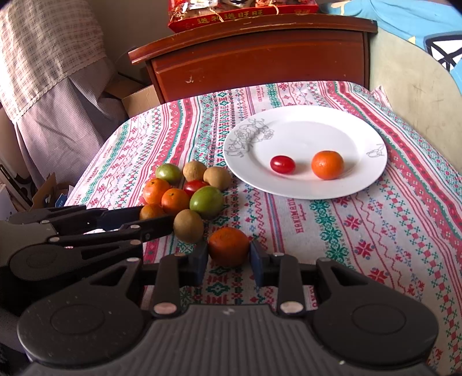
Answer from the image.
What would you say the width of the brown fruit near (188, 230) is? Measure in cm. 2.6
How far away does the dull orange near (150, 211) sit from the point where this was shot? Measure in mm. 195
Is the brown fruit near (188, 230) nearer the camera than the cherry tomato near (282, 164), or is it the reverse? brown fruit
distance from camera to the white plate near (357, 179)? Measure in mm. 182
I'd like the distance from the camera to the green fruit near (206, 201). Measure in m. 0.196
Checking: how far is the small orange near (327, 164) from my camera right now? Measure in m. 0.188
